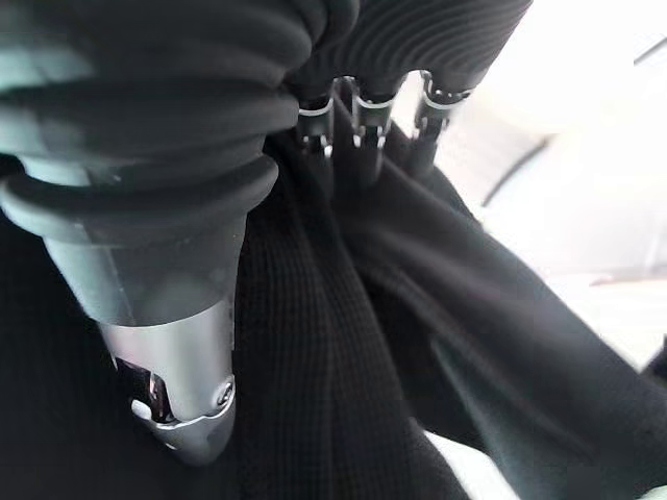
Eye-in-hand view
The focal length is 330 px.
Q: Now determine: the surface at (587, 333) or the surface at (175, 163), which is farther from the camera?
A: The surface at (587, 333)
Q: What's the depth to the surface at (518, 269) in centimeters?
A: 14.4 cm
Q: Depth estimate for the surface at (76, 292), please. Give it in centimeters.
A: 6.2 cm
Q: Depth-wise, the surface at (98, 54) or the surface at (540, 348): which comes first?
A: The surface at (98, 54)
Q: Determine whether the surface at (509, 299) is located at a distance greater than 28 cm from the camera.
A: No
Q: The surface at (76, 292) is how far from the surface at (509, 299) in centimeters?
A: 14.8 cm
